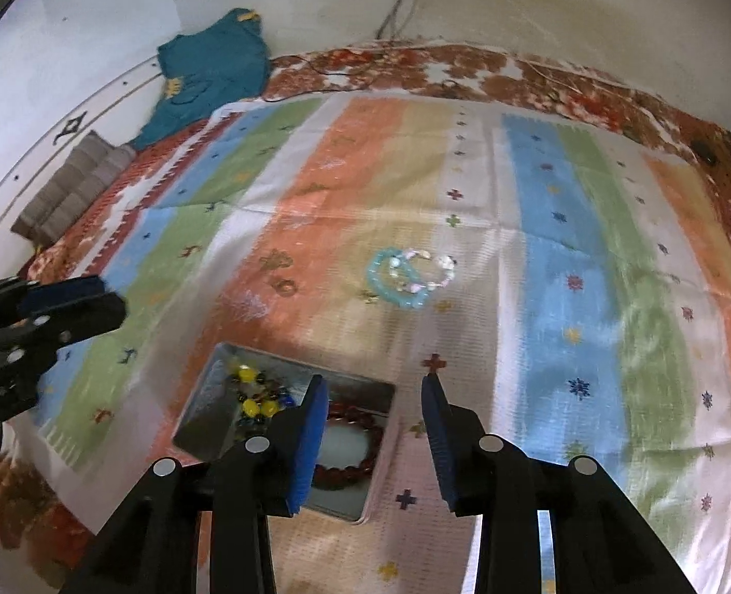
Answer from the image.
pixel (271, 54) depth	33.4 in
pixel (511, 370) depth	9.6 in
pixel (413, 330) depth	11.2 in
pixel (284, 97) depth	26.8 in
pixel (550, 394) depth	9.0 in
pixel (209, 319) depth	12.1 in
